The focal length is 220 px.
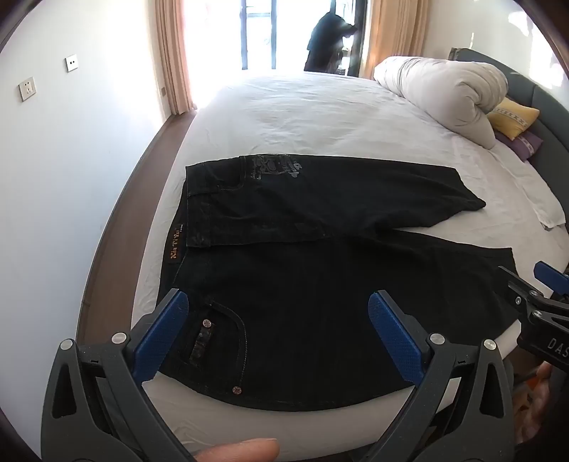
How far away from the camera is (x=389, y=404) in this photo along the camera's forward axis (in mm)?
191

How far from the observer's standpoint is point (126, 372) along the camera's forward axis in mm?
52

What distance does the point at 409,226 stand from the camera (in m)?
0.359

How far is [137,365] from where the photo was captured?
0.061m

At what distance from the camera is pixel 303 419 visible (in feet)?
0.618

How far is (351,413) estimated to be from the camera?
18.9cm

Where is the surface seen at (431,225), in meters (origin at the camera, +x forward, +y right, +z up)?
(0.369, 0.310, 0.012)

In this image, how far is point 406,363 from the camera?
0.071m

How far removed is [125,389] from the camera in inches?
1.76

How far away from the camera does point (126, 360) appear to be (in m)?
0.060

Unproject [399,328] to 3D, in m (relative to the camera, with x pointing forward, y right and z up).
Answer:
(0.083, 0.055, -0.044)

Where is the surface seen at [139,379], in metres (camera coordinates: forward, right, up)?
(0.060, -0.056, -0.060)
